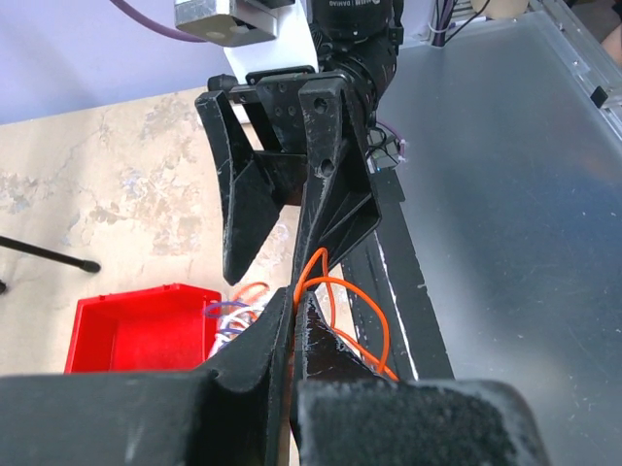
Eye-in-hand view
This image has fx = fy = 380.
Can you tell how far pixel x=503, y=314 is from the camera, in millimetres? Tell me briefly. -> Pixel x=503, y=314 sits 512mm from the camera.
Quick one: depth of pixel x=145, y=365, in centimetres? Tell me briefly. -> Pixel x=145, y=365 is at a depth of 52.7cm.
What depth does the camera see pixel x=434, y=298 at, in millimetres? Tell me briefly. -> Seen from the camera, pixel x=434, y=298 lies at a depth of 531mm.
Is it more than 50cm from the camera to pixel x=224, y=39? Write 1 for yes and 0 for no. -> 0
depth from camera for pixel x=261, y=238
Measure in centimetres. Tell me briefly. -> Looking through the camera, pixel x=261, y=238 is about 27.5cm away.
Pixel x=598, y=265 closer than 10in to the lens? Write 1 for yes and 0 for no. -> 0
